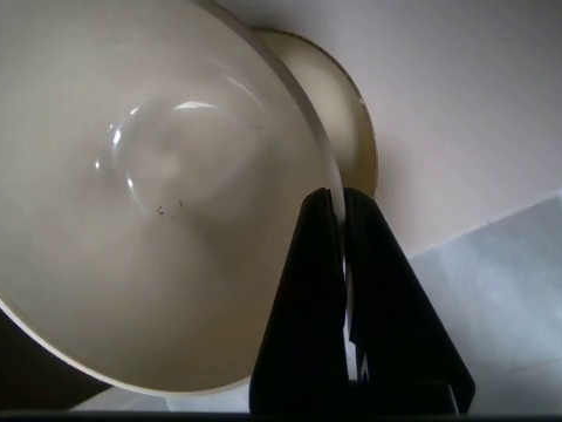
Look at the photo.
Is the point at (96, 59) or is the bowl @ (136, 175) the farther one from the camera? bowl @ (136, 175)
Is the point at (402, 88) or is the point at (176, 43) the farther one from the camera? point at (402, 88)
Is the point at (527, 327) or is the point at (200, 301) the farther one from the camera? point at (527, 327)
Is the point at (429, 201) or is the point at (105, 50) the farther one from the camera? point at (429, 201)
